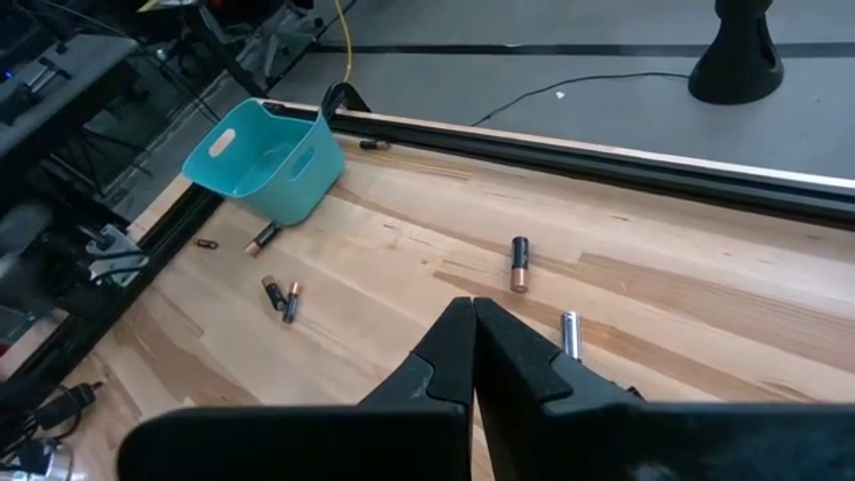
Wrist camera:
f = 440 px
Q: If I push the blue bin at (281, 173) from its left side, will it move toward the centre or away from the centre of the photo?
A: toward the centre
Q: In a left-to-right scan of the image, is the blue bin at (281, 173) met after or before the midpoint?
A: before
